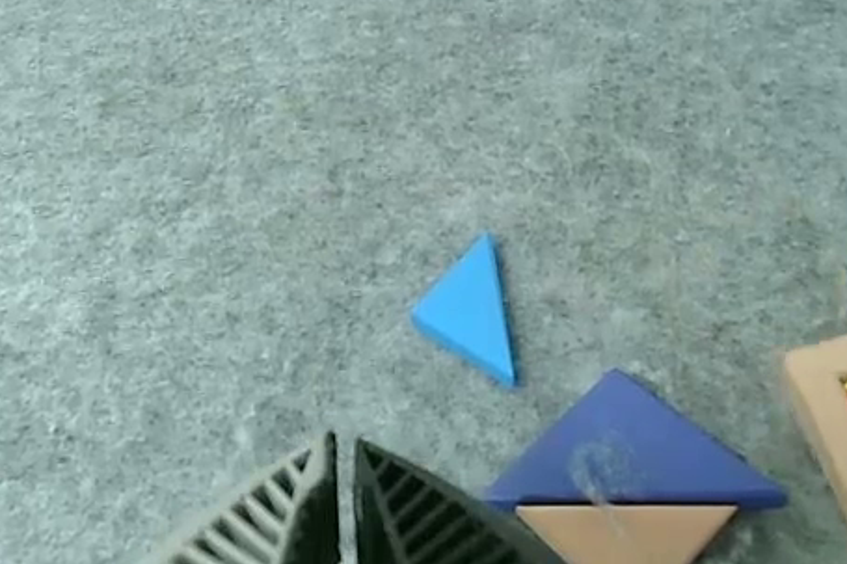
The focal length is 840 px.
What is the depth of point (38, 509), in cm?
21.6
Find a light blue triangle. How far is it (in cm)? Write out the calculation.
Location: (468, 315)
Opposite edges: (415, 323), (507, 308)
Size in pixels = sqrt((507 - 415)^2 + (323 - 308)^2) = 93 px
True size ≈ 2.4 cm
Depth = focal length * true size / size in pixels = 840 * 2.4 / 93 = 21.7 cm
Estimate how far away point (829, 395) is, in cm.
18.6
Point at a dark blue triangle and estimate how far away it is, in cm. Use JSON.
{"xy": [635, 453], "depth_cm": 18.8}
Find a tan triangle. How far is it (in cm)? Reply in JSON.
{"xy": [631, 550], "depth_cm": 17.7}
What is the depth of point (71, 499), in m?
0.215
